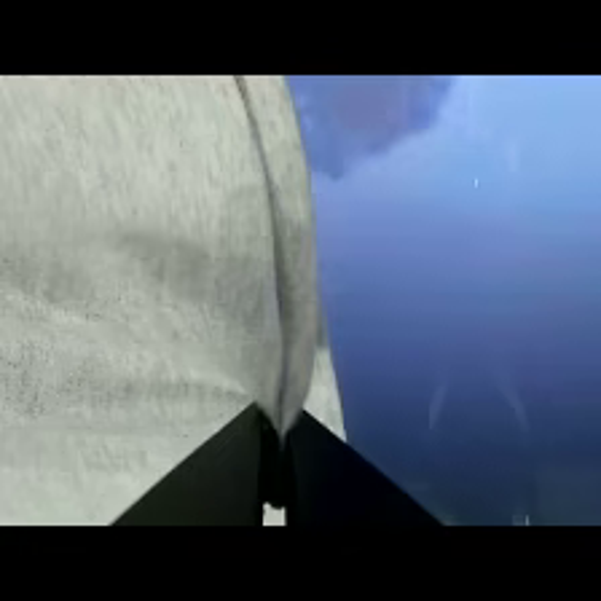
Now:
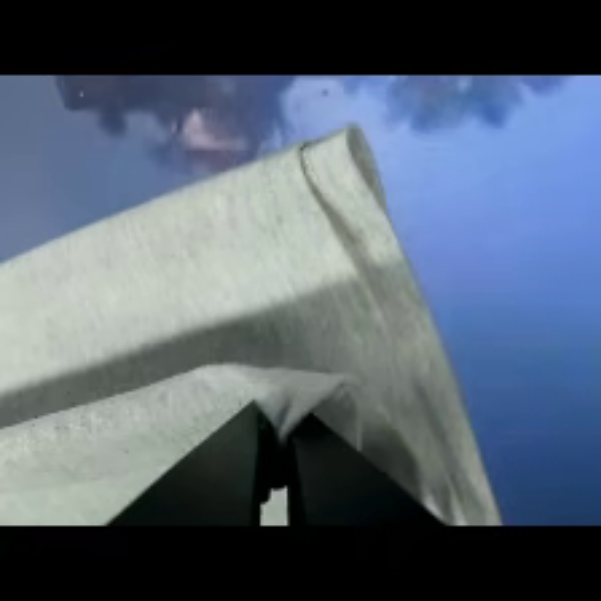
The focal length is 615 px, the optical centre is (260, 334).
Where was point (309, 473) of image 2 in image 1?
on the gripper
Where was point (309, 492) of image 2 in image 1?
on the gripper
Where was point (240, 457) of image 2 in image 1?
on the gripper
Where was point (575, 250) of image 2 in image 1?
out of view
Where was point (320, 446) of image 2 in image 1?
on the gripper
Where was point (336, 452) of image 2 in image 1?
on the gripper
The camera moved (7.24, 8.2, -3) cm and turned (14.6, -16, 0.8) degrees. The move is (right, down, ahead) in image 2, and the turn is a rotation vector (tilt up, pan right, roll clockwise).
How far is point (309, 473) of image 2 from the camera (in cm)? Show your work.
In image 1: it moves with the camera, so can't triangulate
Depth by eye ≈ 12.0 cm
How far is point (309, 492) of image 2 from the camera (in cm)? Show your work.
In image 1: it moves with the camera, so can't triangulate
Depth by eye ≈ 11.2 cm
